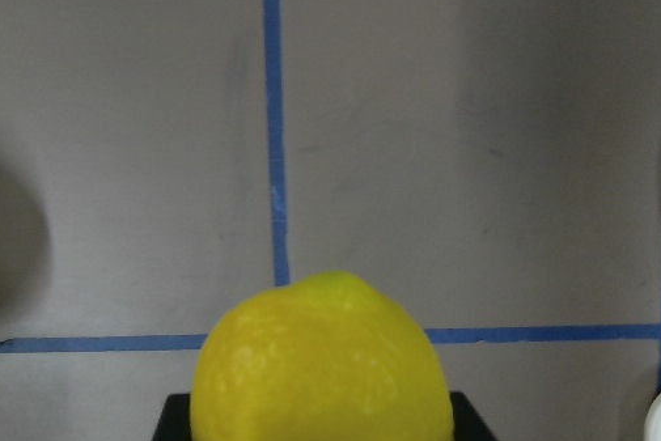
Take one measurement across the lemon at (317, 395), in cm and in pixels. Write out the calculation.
Real size ≈ 6.0 cm
Opposite edges: (191, 395), (448, 395)
Size in pixels = 448 - 191 = 257 px
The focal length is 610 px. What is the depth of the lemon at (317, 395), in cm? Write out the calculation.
Distance = focal length × real size / size in pixels = 610 × 6.0 / 257 = 14.2 cm
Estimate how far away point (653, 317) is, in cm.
37.4
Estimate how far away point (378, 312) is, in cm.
14.7
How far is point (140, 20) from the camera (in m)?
0.354
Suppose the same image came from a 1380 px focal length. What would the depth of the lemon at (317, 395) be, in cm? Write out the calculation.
Distance = focal length × real size / size in pixels = 1380 × 6.0 / 257 = 32.2 cm
